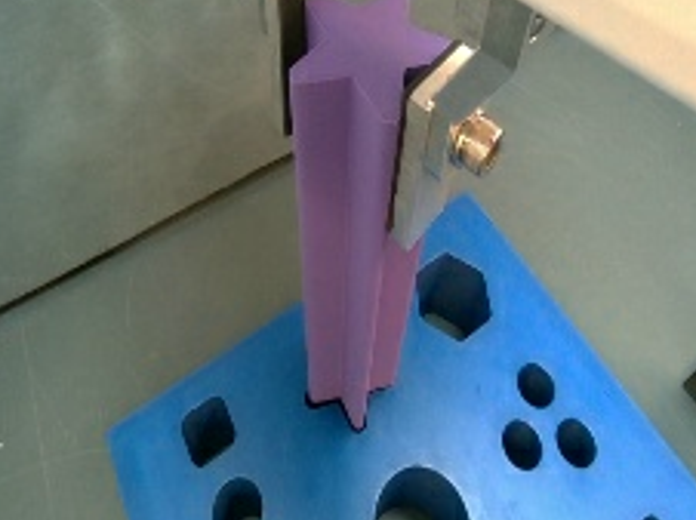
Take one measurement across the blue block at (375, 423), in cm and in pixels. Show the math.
True span: about 25.2 cm
Opposite edges: (124, 423), (648, 423)
Span in the image = 648 - 124 = 524 px
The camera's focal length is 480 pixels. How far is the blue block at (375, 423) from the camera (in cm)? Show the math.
Distance from the camera = focal length * true span / span in the image = 480 * 25.2 / 524 = 23.1 cm
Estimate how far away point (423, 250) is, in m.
0.278
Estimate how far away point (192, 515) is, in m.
0.211
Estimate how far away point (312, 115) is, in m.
0.127
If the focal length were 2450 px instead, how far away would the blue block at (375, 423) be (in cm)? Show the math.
Distance from the camera = focal length * true span / span in the image = 2450 * 25.2 / 524 = 117.8 cm
